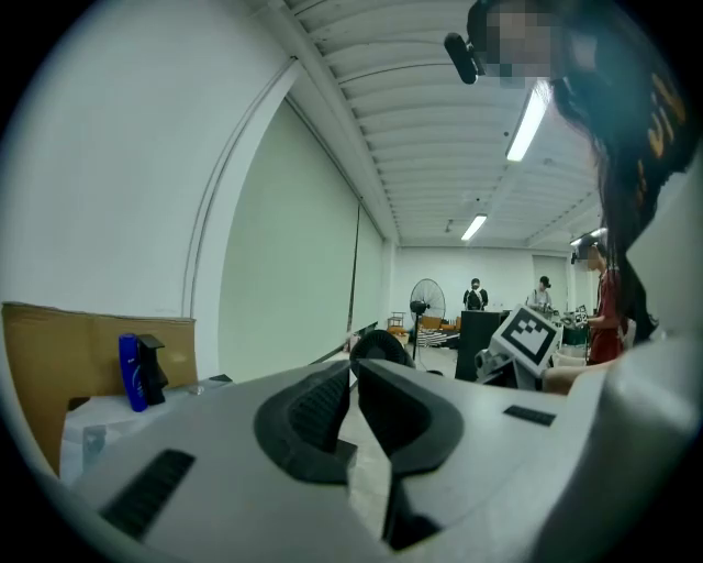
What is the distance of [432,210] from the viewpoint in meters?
2.957

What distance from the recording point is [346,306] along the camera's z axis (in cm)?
208.1

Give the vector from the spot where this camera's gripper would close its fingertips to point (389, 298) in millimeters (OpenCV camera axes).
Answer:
(851, 394, 3685)

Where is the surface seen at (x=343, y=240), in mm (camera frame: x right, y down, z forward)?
(-110, -464, 1928)

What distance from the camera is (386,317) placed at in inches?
146.44

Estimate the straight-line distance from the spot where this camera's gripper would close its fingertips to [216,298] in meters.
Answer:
0.603

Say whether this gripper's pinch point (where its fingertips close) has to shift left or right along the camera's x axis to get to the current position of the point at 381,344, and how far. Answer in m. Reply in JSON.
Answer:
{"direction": "right", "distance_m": 0.027}

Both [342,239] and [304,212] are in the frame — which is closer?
[304,212]

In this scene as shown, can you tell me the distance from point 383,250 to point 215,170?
3.721 m

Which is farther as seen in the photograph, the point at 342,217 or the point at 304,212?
the point at 342,217

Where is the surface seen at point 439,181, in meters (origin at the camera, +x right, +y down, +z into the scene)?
(1.323, -1.477, 2.134)

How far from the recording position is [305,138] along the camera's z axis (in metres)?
1.137

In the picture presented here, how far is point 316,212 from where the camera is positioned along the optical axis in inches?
54.88

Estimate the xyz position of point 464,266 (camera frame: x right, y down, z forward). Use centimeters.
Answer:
(288.9, -33.0, 382.5)

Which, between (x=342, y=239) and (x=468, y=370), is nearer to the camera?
(x=468, y=370)

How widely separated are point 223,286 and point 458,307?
4.571m

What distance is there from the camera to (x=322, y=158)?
140.2 cm

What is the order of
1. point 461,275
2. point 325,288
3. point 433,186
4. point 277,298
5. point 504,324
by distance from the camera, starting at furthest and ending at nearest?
point 461,275 > point 433,186 > point 325,288 > point 277,298 > point 504,324

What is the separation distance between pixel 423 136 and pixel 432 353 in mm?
3742

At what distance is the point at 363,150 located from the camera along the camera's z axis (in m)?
1.631

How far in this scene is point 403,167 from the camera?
1.985 metres

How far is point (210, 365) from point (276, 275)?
0.661 m

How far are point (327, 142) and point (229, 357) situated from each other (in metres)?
1.971

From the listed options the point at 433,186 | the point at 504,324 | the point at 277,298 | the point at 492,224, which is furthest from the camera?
the point at 492,224

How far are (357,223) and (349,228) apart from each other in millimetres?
300

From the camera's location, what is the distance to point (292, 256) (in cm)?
114.6

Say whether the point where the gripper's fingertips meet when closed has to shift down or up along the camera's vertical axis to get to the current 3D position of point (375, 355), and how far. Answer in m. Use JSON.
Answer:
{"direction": "down", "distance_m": 0.039}
